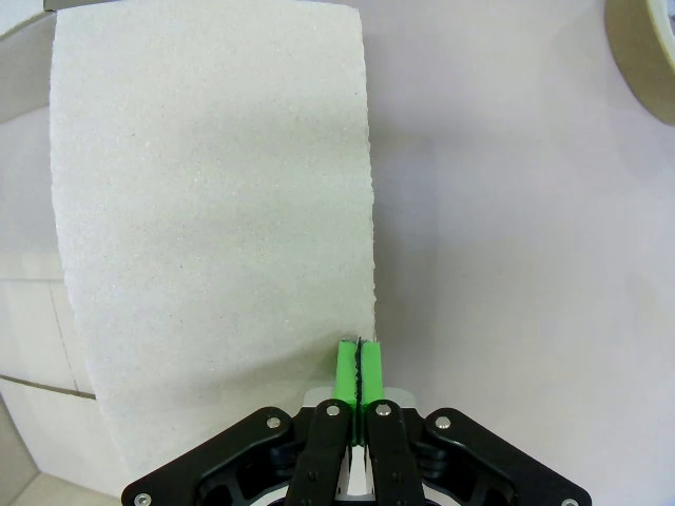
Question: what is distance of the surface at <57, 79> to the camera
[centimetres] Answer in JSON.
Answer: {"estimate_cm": 9.2}

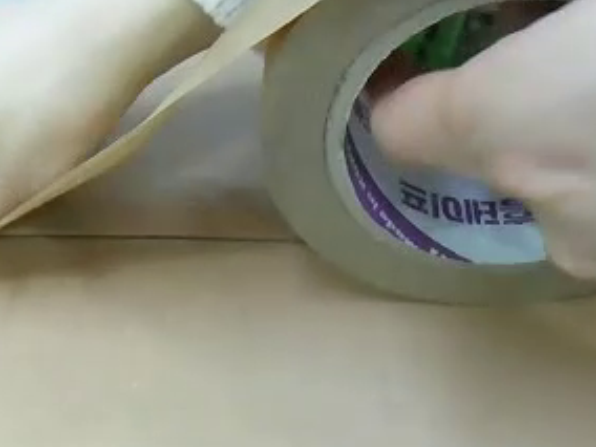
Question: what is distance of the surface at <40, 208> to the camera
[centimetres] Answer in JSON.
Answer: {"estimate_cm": 24.0}

